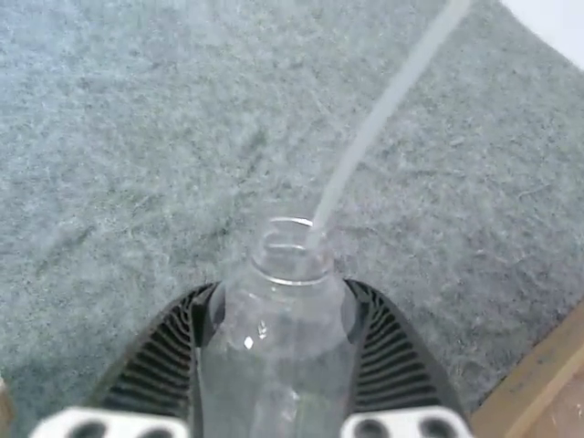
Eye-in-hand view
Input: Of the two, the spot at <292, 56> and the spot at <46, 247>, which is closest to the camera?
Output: The spot at <46, 247>
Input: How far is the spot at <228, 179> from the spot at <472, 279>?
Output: 16.0 centimetres
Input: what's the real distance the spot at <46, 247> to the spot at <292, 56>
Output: 21.2 centimetres
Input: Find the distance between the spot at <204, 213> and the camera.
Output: 24.2 centimetres
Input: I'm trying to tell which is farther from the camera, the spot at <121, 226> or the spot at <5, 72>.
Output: The spot at <5, 72>
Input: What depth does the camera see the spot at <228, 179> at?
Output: 25.6 centimetres
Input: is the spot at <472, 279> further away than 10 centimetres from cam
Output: Yes
